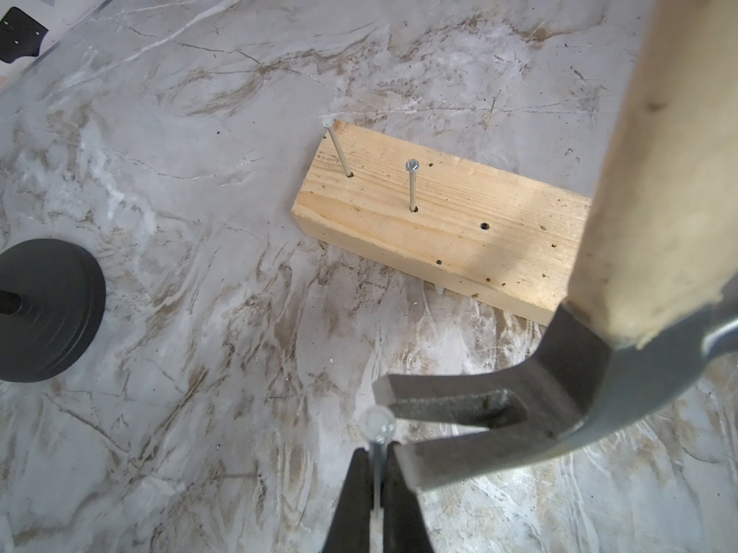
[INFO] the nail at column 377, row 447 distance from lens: 3.3 inches.
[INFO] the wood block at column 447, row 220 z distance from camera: 8.4 inches.
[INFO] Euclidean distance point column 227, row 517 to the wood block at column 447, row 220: 9.8 inches.
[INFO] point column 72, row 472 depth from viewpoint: 9.0 inches.
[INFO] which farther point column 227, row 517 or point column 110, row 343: Point column 110, row 343.
